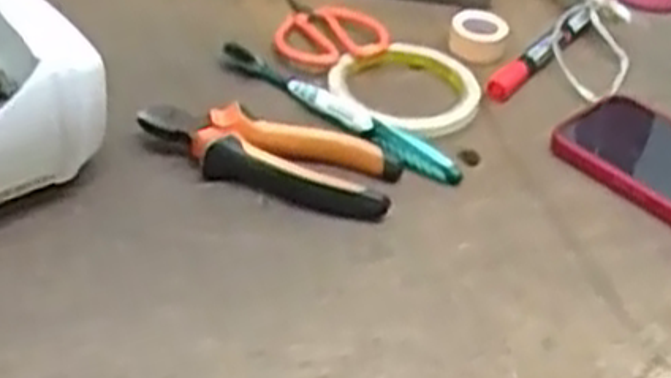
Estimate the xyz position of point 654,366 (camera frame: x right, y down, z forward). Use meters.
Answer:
(0.156, 0.087, 0.549)

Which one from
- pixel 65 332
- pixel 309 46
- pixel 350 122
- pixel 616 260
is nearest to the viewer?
pixel 65 332

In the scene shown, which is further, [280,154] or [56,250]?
[280,154]

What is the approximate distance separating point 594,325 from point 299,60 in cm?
26.8

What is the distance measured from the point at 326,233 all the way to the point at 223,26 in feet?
0.882

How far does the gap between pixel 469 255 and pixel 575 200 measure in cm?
8.4

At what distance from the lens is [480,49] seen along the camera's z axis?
760 mm

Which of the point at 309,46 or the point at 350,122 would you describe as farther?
the point at 309,46

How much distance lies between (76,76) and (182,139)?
74 millimetres

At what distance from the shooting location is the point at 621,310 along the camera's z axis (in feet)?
1.886

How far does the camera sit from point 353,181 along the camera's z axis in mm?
631

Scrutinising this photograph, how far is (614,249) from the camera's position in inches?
24.09

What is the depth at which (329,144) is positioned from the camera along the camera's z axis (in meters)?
0.644

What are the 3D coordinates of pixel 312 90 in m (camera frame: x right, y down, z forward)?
(-0.014, -0.060, 0.685)

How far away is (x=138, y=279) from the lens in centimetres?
56.9

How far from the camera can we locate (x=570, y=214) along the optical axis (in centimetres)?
63.6

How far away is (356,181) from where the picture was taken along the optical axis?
63.1 cm

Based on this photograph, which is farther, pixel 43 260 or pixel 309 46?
pixel 309 46

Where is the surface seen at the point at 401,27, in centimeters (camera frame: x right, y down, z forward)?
(4.8, -11.7, 80.6)

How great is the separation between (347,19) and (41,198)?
25.0cm

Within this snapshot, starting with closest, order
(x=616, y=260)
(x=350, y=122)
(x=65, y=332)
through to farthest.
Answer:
(x=65, y=332)
(x=616, y=260)
(x=350, y=122)

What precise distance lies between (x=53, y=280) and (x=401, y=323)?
6.87 inches

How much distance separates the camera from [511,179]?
65.8 cm
